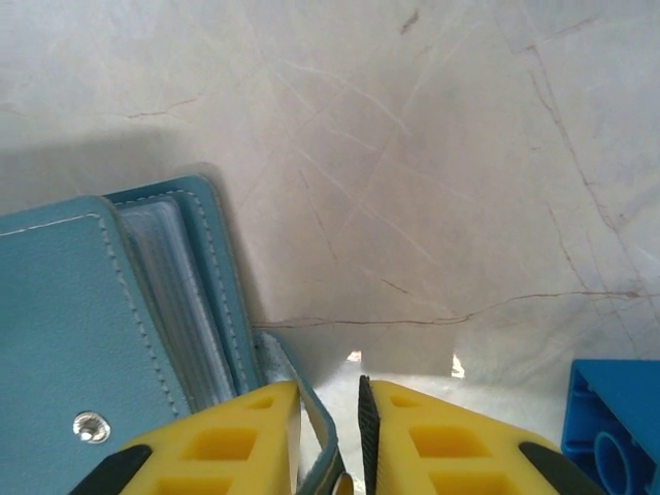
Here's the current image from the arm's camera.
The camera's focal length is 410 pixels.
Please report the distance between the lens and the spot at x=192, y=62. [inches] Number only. 3.4
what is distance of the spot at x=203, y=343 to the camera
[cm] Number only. 9.3
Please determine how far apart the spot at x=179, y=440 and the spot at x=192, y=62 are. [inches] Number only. 2.9
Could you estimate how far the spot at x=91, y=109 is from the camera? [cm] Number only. 9.1
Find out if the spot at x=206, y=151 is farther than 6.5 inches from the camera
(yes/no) no
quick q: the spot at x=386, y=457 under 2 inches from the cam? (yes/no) no
